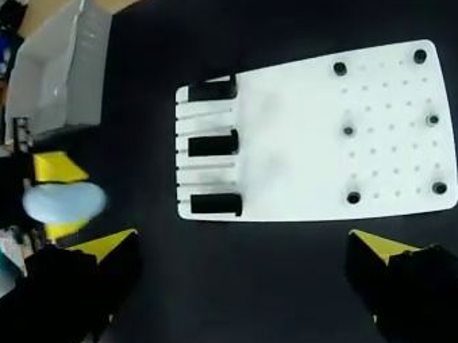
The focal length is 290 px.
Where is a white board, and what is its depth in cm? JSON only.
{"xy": [295, 170], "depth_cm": 27.2}
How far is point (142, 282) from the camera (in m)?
0.34
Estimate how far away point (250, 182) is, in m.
0.29
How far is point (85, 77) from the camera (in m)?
0.40
